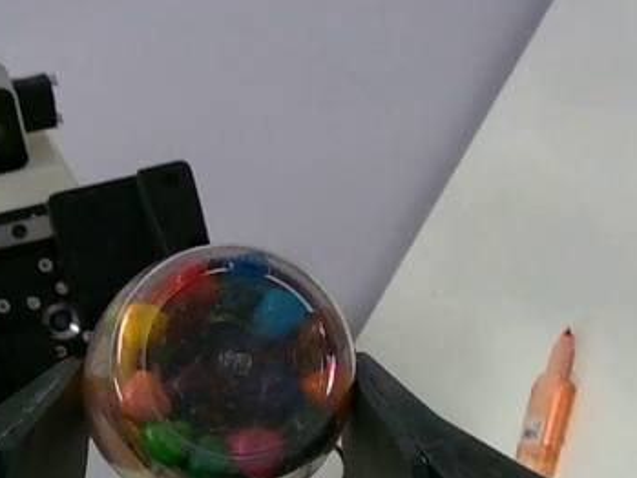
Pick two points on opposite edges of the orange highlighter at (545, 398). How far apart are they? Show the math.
Actual span ≈ 2.4 cm
Edge pixels: (530, 395), (572, 406)
Span in pixels = √((572 - 530)² + (406 - 395)²) = 43 px
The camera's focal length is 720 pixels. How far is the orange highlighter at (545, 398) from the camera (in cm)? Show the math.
Distance = focal length × actual span / span in pixels = 720 × 2.4 / 43 = 40.2 cm
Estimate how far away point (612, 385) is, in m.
0.387
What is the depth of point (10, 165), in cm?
30.1
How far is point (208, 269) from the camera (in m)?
0.125
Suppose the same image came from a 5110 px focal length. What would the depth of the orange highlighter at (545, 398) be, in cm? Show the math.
Distance = focal length × actual span / span in pixels = 5110 × 2.4 / 43 = 285.2 cm
